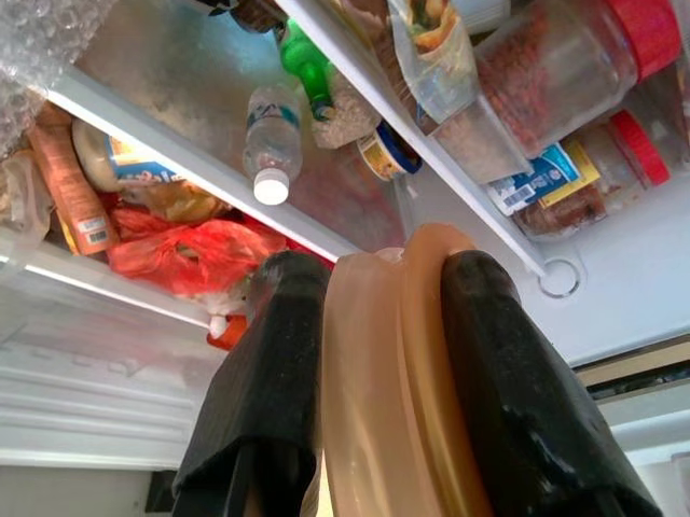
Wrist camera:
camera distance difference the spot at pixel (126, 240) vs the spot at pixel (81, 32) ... 0.277 m
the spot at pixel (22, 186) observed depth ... 0.411 m
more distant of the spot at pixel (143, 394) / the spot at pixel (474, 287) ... the spot at pixel (143, 394)
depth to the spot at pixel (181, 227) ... 0.494 m
